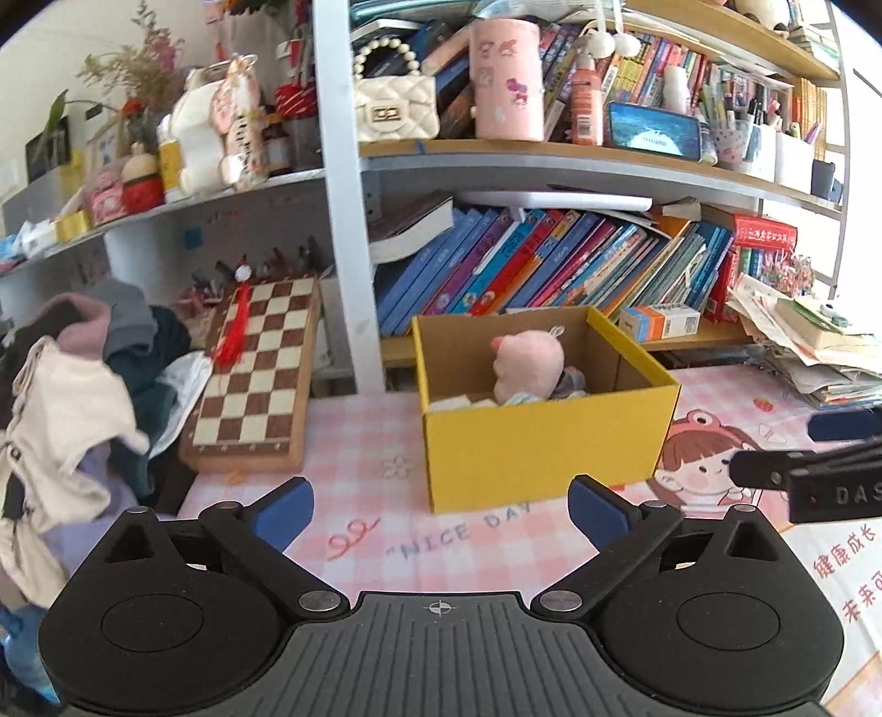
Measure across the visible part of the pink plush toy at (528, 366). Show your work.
Physical size ≈ 8.1 cm
Edges: (494, 370), (563, 362)
Apparent size = √((563 - 494)² + (370 - 362)²) = 69 px
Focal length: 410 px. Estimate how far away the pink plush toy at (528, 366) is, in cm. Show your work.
Depth = focal length × physical size / apparent size = 410 × 8.1 / 69 = 48.1 cm
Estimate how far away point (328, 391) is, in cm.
63.8
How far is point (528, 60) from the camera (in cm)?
36.6
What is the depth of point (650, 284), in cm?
61.2
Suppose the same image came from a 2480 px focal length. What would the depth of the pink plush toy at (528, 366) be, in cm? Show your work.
Depth = focal length × physical size / apparent size = 2480 × 8.1 / 69 = 291.1 cm
